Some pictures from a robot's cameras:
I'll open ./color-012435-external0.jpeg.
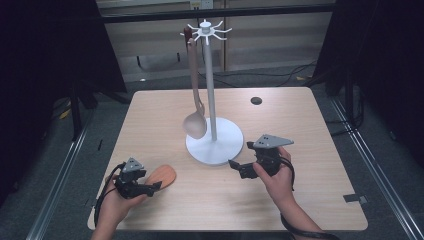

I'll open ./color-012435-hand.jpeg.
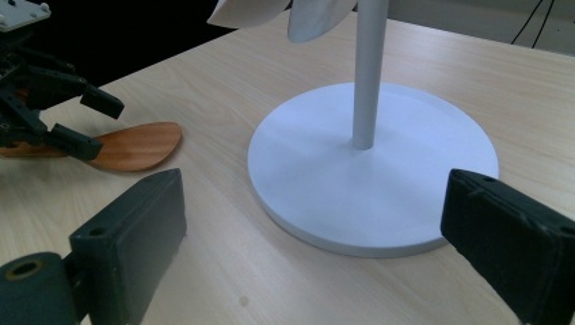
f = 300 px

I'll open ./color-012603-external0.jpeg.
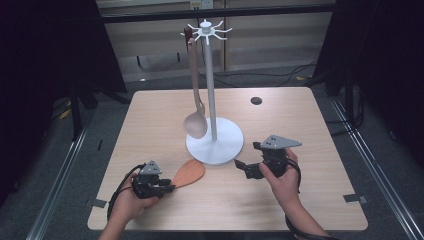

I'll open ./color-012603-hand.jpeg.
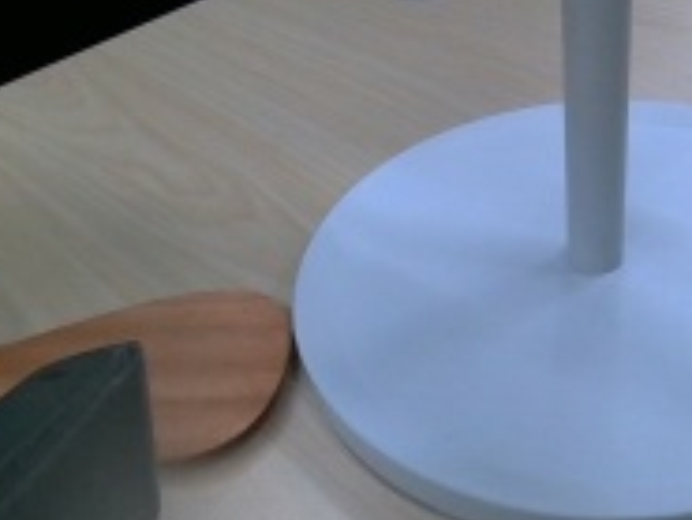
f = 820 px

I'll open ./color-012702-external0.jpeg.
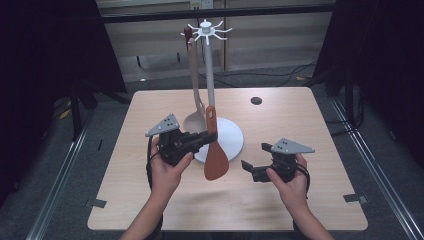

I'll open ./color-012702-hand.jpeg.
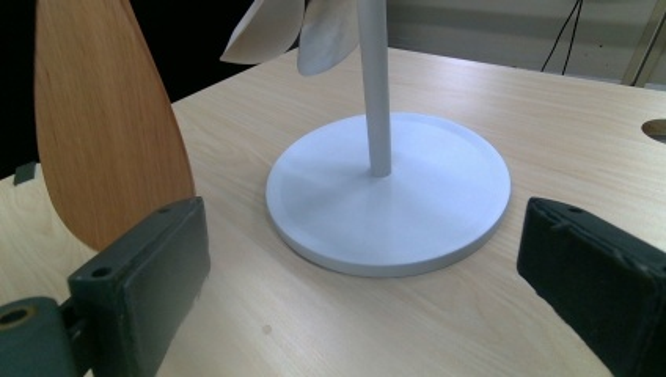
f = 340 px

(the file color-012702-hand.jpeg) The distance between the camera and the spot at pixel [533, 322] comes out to 19.5 centimeters.
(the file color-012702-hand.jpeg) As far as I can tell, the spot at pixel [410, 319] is 20.7 centimeters from the camera.
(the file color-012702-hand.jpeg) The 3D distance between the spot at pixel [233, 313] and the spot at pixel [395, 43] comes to 162.8 centimeters.
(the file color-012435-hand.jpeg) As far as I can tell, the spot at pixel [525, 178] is 22.9 centimeters from the camera.
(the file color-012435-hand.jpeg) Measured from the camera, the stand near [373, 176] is 23.3 centimeters away.
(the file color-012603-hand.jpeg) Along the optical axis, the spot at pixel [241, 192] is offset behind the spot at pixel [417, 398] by 13.0 centimeters.
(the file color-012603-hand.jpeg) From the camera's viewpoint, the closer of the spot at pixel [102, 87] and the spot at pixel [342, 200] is the spot at pixel [342, 200].
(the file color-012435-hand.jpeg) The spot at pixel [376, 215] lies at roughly 20.7 centimeters from the camera.
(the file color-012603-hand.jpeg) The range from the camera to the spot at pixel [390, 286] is 28.0 centimeters.
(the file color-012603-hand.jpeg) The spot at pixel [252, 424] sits 25.8 centimeters from the camera.
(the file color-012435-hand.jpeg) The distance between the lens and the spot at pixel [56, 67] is 29.4 centimeters.
